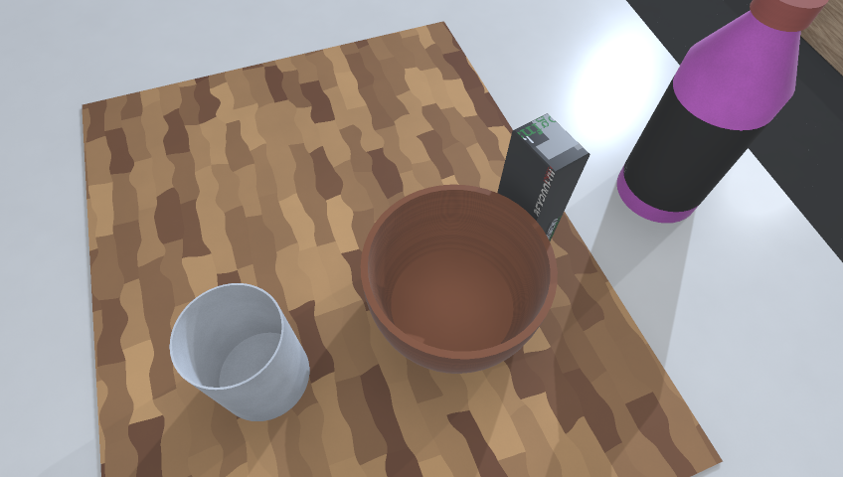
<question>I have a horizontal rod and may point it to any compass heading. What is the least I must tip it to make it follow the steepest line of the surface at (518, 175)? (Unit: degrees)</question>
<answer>90</answer>
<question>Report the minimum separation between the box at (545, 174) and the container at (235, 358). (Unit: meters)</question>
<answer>0.156</answer>
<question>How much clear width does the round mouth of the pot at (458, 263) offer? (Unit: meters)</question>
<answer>0.102</answer>
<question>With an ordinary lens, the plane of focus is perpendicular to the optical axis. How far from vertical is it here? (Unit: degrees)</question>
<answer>59</answer>
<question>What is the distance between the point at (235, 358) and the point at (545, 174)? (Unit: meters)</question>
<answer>0.216</answer>
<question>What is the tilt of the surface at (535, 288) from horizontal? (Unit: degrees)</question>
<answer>81</answer>
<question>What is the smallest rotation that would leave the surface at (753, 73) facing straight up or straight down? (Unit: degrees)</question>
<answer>62</answer>
